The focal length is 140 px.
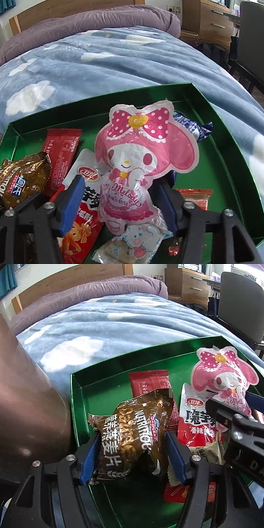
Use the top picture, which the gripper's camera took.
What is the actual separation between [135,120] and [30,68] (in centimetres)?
52.2

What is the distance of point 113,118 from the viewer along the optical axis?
0.15 metres

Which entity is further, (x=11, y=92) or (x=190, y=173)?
(x=11, y=92)

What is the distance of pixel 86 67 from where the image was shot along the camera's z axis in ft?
1.00

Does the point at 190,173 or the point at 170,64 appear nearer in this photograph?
the point at 190,173

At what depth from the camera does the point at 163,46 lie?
40.0cm

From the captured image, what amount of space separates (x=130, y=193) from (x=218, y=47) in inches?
58.87

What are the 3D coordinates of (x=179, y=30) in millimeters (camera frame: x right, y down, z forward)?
(383, -778, 861)

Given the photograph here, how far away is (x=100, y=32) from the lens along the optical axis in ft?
2.02

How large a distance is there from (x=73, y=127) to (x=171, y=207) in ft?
0.55

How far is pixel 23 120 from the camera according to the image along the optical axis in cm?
17.6

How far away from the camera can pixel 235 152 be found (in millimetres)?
122

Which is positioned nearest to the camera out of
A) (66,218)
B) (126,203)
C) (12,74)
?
(66,218)

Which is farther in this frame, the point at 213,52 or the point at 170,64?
the point at 213,52

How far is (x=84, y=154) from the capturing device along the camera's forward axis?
15.1 cm

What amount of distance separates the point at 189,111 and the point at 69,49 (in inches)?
20.89

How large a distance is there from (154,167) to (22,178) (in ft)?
0.41

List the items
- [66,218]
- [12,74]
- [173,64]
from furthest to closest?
1. [12,74]
2. [173,64]
3. [66,218]

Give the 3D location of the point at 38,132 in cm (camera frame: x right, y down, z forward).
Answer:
(-14.7, -0.2, 19.2)

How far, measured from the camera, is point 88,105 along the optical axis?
18.7cm

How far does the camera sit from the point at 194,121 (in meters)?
0.14

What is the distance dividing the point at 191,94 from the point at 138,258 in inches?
8.11

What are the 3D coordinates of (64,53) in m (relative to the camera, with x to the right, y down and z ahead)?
(-0.236, -0.288, 0.421)
